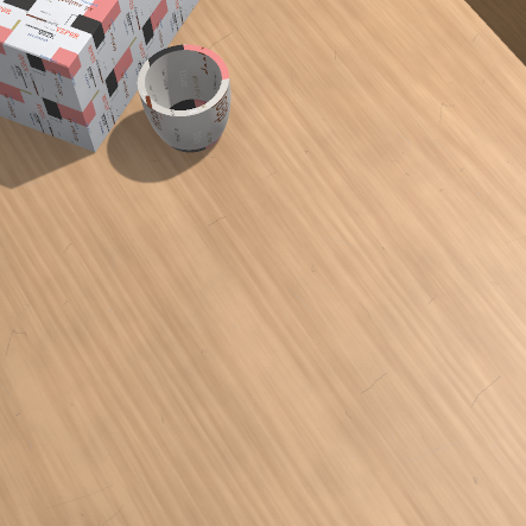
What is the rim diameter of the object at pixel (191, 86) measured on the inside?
roughly 5 centimetres
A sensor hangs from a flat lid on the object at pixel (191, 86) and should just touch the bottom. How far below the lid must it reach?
roughly 5 centimetres
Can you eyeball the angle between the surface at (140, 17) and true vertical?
roughly 0°
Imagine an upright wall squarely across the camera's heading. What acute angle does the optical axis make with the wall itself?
roughly 30°
